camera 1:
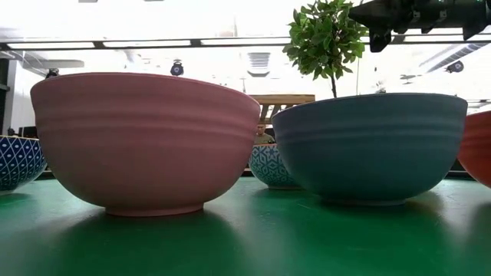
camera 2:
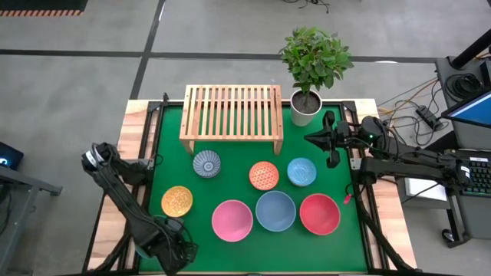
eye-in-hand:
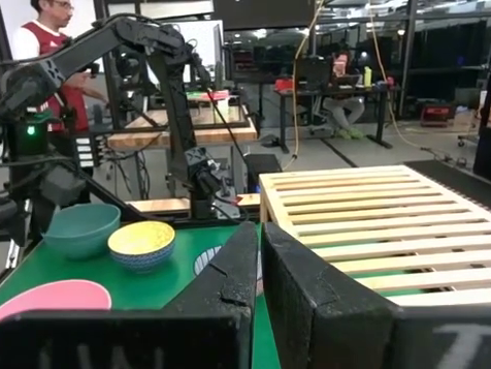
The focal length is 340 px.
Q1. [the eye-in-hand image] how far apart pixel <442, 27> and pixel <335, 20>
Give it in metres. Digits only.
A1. 1.41

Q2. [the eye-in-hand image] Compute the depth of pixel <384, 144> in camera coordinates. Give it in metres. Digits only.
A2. 4.38

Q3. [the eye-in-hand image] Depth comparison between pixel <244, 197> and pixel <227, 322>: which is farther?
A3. pixel <244, 197>

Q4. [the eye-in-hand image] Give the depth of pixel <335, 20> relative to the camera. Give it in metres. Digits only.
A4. 4.59

